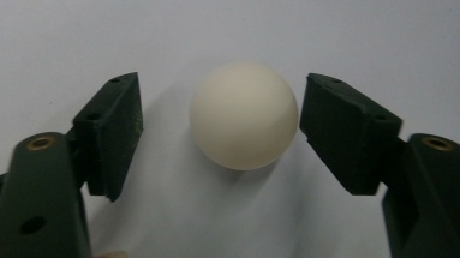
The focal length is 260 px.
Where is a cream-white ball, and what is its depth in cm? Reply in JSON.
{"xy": [244, 115], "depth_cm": 8.1}
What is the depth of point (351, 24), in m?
0.154
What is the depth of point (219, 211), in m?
0.103
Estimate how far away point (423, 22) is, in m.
0.164
